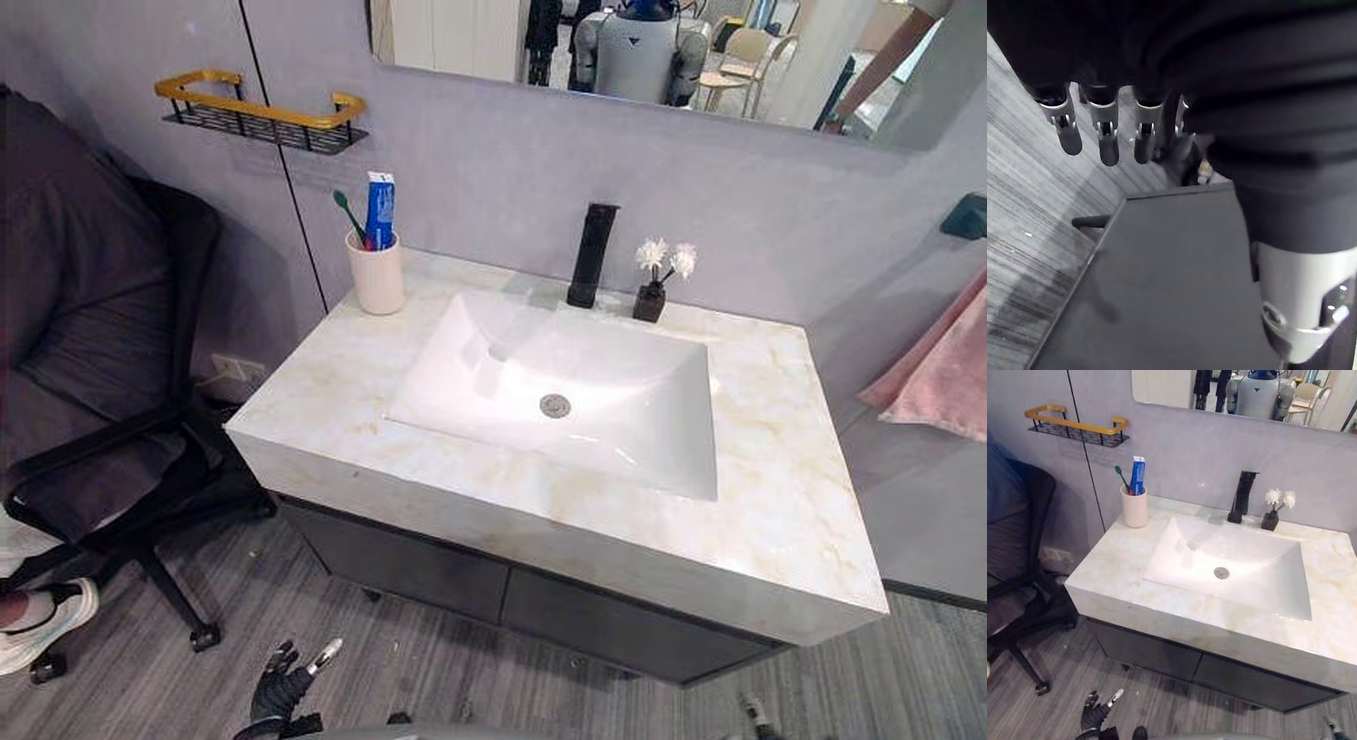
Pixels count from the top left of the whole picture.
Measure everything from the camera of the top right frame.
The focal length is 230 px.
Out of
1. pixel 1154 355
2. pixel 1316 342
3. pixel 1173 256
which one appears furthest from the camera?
pixel 1173 256

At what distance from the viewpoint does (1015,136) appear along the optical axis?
0.562 metres

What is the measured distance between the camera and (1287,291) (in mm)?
66

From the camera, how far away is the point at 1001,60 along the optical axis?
1.783ft

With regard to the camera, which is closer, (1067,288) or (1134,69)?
(1134,69)

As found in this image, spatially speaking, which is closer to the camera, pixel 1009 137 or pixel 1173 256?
pixel 1173 256

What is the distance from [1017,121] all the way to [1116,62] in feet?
2.055

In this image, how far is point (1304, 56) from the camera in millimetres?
43

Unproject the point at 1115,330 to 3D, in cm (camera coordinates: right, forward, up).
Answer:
(-7.3, 29.3, -18.9)

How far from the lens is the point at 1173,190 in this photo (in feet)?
1.394

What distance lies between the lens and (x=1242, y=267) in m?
0.252

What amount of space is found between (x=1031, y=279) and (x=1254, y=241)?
2.216 ft

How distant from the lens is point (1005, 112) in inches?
21.49

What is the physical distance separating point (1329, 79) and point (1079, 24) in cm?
6.0

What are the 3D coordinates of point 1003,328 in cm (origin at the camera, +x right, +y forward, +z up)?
(-40.3, 51.9, -34.3)

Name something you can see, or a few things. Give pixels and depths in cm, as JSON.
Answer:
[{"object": "dark panel", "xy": [1164, 285], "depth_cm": 29.5}]

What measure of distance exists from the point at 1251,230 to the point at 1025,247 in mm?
654

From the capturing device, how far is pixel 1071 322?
0.358 m
